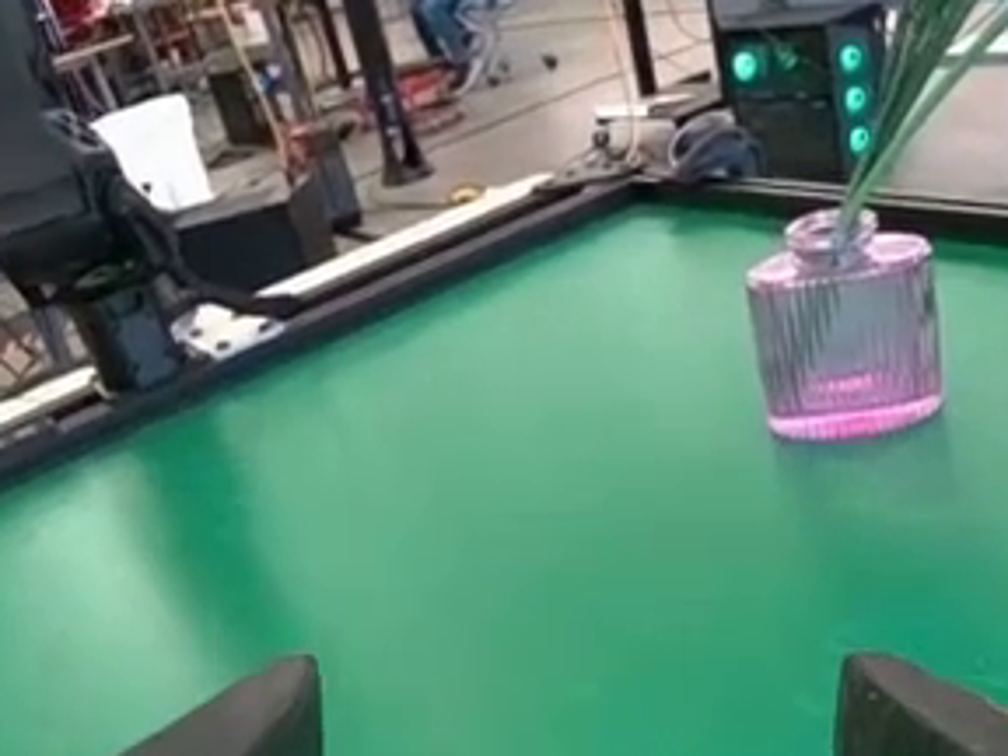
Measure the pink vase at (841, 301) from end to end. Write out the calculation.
True size ~ 8.8 cm
Edge pixels: (834, 210), (853, 437)
Apparent size = sqrt((853 - 834)**2 + (437 - 210)**2) = 228 px
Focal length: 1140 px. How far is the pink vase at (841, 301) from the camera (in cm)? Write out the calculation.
Depth = focal length * true size / apparent size = 1140 * 8.8 / 228 = 44.0 cm
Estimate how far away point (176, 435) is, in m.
0.681
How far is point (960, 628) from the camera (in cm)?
33.9
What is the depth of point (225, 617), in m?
0.470
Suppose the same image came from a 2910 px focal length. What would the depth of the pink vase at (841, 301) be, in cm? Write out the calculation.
Depth = focal length * true size / apparent size = 2910 * 8.8 / 228 = 112.3 cm
